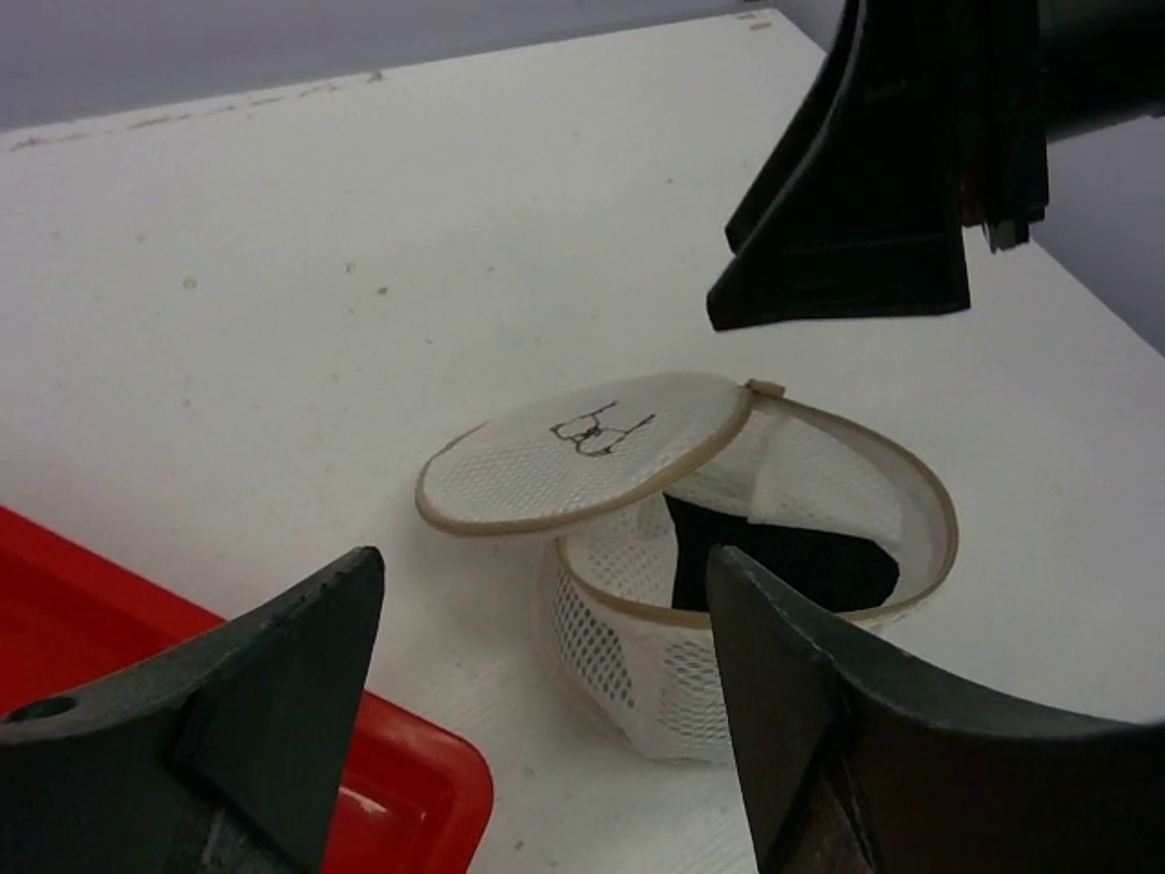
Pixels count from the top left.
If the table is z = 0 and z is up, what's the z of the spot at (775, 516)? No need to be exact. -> 7 cm.
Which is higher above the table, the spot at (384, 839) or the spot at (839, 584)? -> The spot at (839, 584).
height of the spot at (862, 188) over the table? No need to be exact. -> 23 cm.
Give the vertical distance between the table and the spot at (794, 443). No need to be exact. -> 10 cm.
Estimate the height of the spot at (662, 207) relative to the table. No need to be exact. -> 0 cm.
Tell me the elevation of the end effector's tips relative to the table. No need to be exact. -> 21 cm.
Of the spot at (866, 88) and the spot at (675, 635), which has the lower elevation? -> The spot at (675, 635).
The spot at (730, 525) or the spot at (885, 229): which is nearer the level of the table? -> The spot at (730, 525).
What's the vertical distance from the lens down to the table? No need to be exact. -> 34 cm.
